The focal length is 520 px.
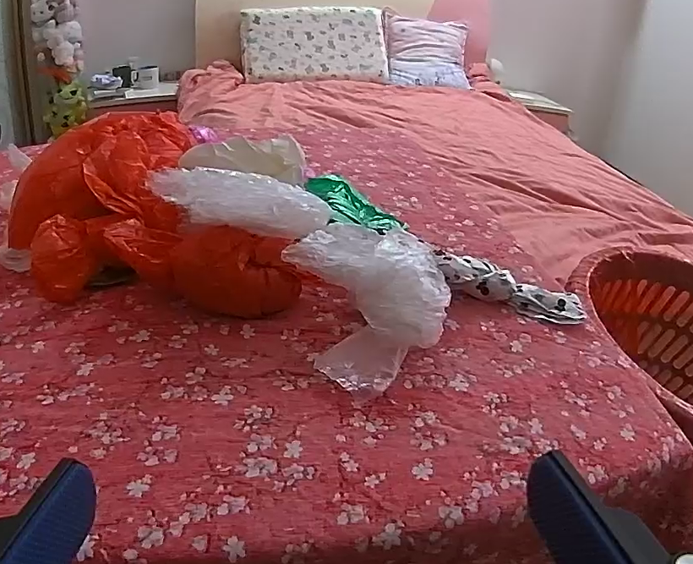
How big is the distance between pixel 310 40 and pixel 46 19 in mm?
1230

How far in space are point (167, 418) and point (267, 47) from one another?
224.0 centimetres

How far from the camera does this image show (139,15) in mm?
2163

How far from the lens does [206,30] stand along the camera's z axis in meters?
2.201

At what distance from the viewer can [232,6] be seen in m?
2.178

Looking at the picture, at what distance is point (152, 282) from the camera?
297 millimetres

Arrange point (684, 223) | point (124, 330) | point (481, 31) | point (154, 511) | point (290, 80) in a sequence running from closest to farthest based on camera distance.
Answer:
point (154, 511), point (124, 330), point (684, 223), point (290, 80), point (481, 31)

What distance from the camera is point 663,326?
0.508 meters

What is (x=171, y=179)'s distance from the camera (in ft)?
0.992

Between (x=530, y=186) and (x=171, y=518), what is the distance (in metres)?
1.341

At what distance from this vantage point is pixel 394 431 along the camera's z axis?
0.783 feet

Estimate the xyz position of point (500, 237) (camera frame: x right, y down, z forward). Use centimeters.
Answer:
(13.5, -4.0, 44.3)

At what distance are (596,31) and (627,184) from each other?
73.90 inches

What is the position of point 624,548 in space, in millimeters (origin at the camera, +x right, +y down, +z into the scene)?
(47, 43, 69)

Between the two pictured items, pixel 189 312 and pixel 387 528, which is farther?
pixel 189 312

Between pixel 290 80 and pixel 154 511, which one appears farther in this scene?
pixel 290 80

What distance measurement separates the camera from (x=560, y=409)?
259mm

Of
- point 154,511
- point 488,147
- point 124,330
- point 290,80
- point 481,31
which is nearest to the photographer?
point 154,511

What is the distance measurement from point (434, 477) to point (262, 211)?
170 millimetres

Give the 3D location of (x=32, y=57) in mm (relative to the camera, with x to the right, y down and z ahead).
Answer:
(-1487, -1114, 2022)

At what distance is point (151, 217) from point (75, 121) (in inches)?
92.14

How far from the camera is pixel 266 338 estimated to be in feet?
0.947

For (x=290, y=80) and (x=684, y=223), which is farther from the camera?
(x=290, y=80)
